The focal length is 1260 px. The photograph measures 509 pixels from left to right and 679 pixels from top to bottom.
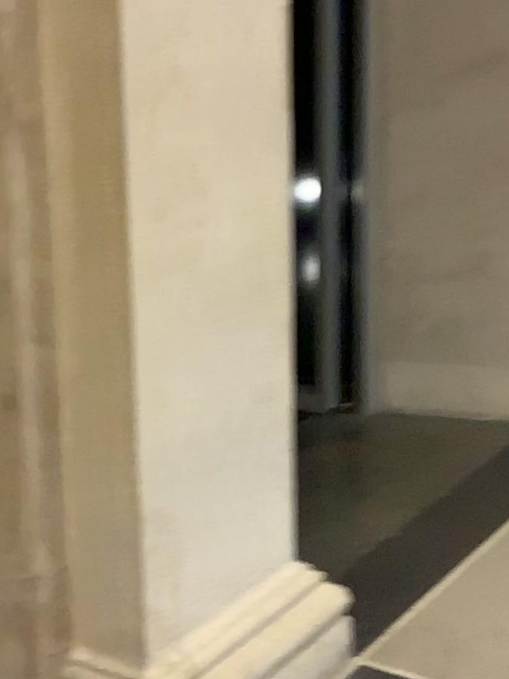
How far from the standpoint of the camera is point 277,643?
277 cm

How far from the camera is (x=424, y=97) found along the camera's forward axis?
4.38m

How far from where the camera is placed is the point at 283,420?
281 centimetres

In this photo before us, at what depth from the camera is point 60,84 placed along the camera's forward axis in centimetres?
220

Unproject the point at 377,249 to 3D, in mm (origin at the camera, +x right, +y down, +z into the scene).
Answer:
(450, -328, 4573)

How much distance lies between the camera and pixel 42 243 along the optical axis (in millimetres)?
2294

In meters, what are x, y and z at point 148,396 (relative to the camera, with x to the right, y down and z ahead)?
(-0.20, 0.11, 2.34)

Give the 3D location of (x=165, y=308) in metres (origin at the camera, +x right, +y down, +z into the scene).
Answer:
(-0.17, -0.06, 2.39)

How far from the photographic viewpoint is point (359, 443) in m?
4.40

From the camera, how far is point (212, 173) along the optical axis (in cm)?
245

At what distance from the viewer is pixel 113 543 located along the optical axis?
2380mm

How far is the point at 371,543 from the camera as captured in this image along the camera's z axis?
3.57 meters
